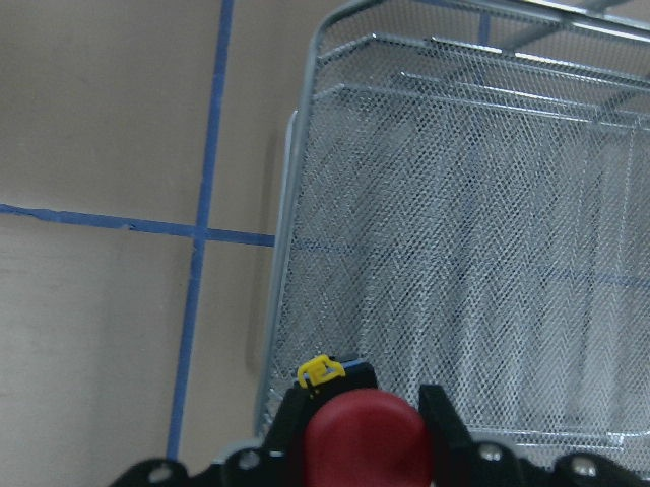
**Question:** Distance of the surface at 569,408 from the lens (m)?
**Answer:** Around 0.432 meters.

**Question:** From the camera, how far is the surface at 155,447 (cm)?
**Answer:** Roughly 39.5 centimeters.

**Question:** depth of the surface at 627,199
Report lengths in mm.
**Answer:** Estimated at 439 millimeters.

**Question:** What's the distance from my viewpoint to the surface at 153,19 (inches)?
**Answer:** 15.6 inches, roughly.

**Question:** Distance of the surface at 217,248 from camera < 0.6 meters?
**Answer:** Yes.

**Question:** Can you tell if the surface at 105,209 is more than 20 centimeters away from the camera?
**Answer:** Yes.

